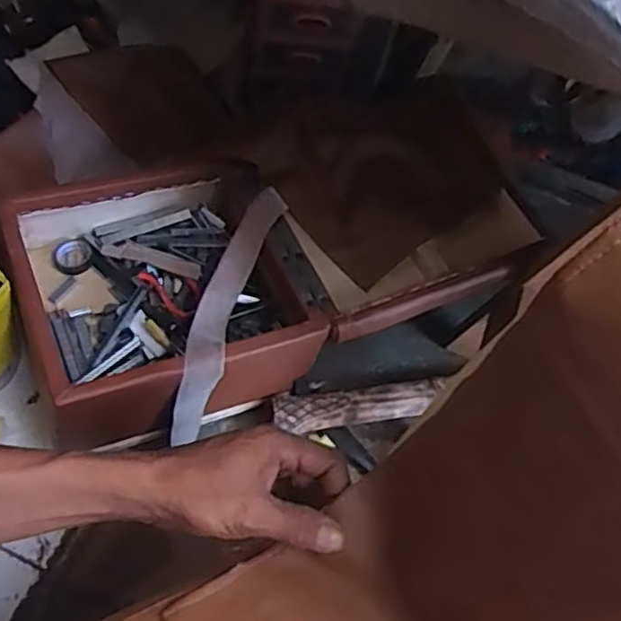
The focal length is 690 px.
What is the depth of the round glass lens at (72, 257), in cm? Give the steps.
Edge pixels: (52, 256), (92, 256)
True size ~ 4.8 cm
Apparent size = 92 - 52 = 40 px
Depth = focal length * true size / apparent size = 690 * 4.8 / 40 = 82.8 cm
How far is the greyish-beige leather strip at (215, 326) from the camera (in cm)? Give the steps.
Edge pixels: (269, 187), (169, 445)
True size ~ 30.4 cm
Apparent size = sqrt((269 - 169)**2 + (445 - 187)**2) = 277 px
Depth = focal length * true size / apparent size = 690 * 30.4 / 277 = 75.7 cm
